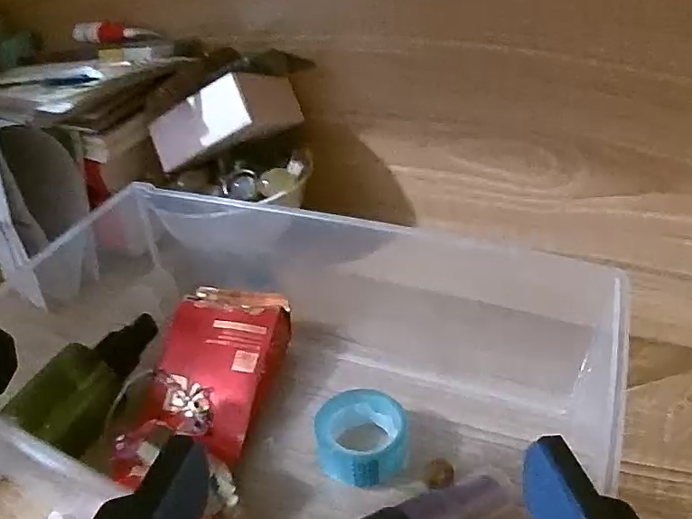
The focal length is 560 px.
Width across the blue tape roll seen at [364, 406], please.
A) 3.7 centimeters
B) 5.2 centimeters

A

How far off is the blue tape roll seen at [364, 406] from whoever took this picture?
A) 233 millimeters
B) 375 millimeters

A

